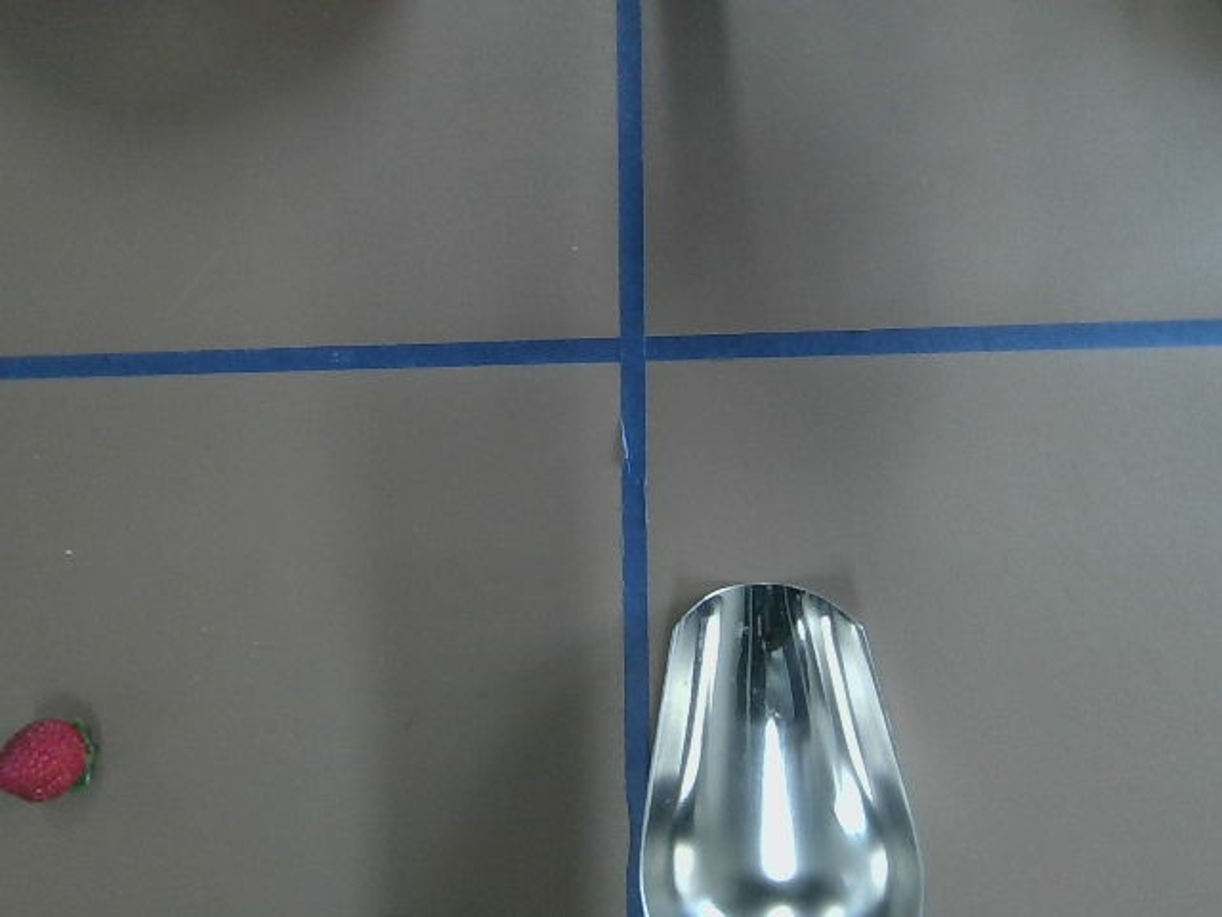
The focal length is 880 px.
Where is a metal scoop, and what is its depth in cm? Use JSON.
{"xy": [774, 763], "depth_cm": 32.1}
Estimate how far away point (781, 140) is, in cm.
34.7
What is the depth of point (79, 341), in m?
0.374
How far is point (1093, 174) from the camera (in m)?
0.335
